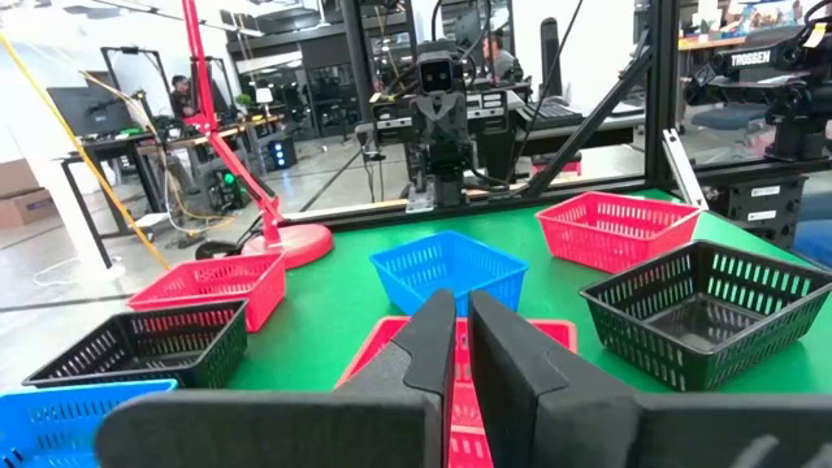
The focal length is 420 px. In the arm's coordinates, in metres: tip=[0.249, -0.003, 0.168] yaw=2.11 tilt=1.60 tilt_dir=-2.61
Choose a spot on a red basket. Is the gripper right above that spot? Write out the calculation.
Red basket: at (631, 238)
Spot straight below the gripper: below the image
Gap right in the image ~ 0.198 m
Gap up in the image ~ 0.327 m
Image right, in the arm's axes = (cos(yaw), sin(yaw)) = (cos(2.11), sin(2.11)) = (-0.513, 0.858)
Image up, in the arm's axes = (-sin(yaw), cos(yaw)) = (-0.858, -0.513)
Move = gap right * image right + gap up * image up = 0.198 * (-0.513, 0.858) + 0.327 * (-0.858, -0.513) = (-0.382, 0.002) m
Target = tip + move = (0.249, -0.003) + (-0.382, 0.002) = (-0.133, -0.001) m
Distance to move = sqrt((-0.382)**2 + 0.002**2) = 0.382 m
Lined up (within 0.02 m)? 0.382 >= 0.02, so no
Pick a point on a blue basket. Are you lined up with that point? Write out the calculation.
Blue basket: at (446, 260)
Spot straight below the gripper: below the image
Gap right in the image ~ 0.001 m
Gap up in the image ~ 0.399 m
Image right, in the arm's axes = (cos(yaw), sin(yaw)) = (cos(2.11), sin(2.11)) = (-0.513, 0.858)
Image up, in the arm's axes = (-sin(yaw), cos(yaw)) = (-0.858, -0.513)
Move = gap right * image right + gap up * image up = 0.001 * (-0.513, 0.858) + 0.399 * (-0.858, -0.513) = (-0.343, -0.204) m
Target = tip + move = (0.249, -0.003) + (-0.343, -0.204) = (-0.094, -0.207) m
Distance to move = sqrt((-0.343)**2 + (-0.204)**2) = 0.399 m
Lined up (within 0.02 m)? 0.399 >= 0.02, so no
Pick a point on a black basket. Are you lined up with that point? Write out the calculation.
Black basket: at (697, 312)
Spot straight below the gripper: below the image
Gap right in the image ~ 0.218 m
Gap up in the image ~ 0.241 m
Image right, in the arm's axes = (cos(yaw), sin(yaw)) = (cos(2.11), sin(2.11)) = (-0.513, 0.858)
Image up, in the arm's axes = (-sin(yaw), cos(yaw)) = (-0.858, -0.513)
Move = gap right * image right + gap up * image up = 0.218 * (-0.513, 0.858) + 0.241 * (-0.858, -0.513) = (-0.319, 0.063) m
Target = tip + move = (0.249, -0.003) + (-0.319, 0.063) = (-0.070, 0.060) m
Distance to move = sqrt((-0.319)**2 + 0.063**2) = 0.325 m
Lined up (within 0.02 m)? 0.325 >= 0.02, so no
